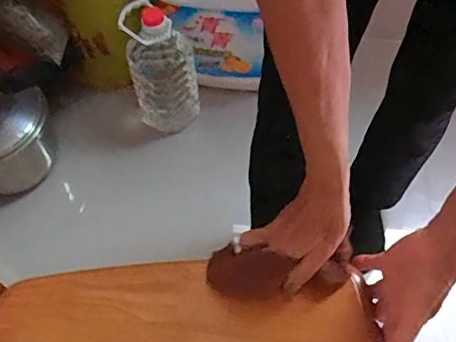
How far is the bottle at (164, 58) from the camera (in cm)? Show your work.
Opposite edges: (144, 0), (178, 132)
Physical span ≈ 29.1 cm
Span in pixels = √((178 - 144)² + (132 - 0)²) = 136 px
Focal length ≈ 510 px
Distance = focal length × physical span / span in pixels = 510 × 29.1 / 136 = 109.1 cm
